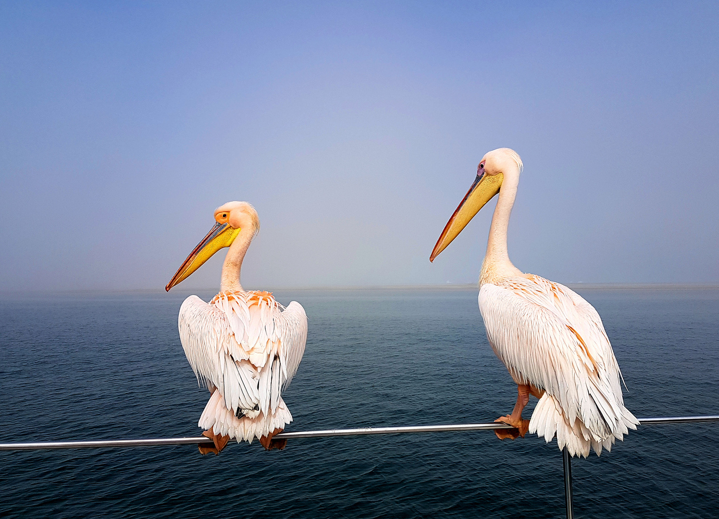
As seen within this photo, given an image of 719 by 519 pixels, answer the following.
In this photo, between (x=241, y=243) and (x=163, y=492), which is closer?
(x=241, y=243)

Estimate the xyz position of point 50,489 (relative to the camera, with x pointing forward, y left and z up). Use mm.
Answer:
(16703, 13351, -9943)

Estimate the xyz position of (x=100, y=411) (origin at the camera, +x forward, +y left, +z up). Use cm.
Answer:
(2356, 1578, -925)

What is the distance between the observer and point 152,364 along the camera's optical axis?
35.4 metres

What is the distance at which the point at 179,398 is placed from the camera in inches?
1005

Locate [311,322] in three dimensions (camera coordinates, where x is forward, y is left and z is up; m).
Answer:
(64.44, 7.98, -10.46)

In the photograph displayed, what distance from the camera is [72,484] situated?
1694cm

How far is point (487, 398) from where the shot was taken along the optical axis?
2484 cm

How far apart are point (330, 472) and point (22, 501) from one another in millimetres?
12322

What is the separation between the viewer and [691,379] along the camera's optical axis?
92.8 ft

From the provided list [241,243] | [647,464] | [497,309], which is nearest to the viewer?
[497,309]

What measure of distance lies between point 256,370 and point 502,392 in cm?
2744

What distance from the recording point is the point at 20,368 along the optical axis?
1410 inches

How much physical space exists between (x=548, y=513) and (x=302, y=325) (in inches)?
650

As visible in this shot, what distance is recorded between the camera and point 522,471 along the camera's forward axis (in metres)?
17.3

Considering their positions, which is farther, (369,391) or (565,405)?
(369,391)

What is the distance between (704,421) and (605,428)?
1.33 ft

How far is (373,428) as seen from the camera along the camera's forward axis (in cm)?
189

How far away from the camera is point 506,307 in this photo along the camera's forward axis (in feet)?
8.26

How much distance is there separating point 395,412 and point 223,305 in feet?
75.5

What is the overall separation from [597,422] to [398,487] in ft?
54.5

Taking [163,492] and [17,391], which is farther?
[17,391]

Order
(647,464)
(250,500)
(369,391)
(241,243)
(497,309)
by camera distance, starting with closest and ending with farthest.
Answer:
(497,309) < (241,243) < (250,500) < (647,464) < (369,391)
